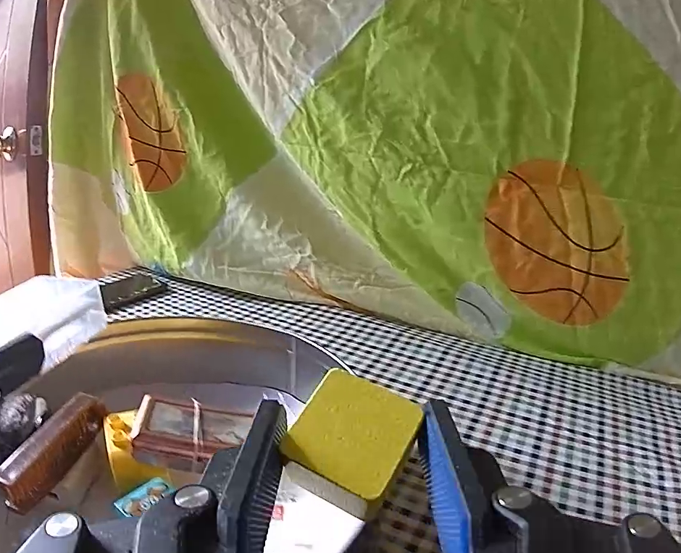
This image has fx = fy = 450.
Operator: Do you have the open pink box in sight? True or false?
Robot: False
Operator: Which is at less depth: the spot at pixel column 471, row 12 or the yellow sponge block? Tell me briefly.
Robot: That would be the yellow sponge block.
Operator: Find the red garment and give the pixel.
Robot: I can't find the red garment in this picture.
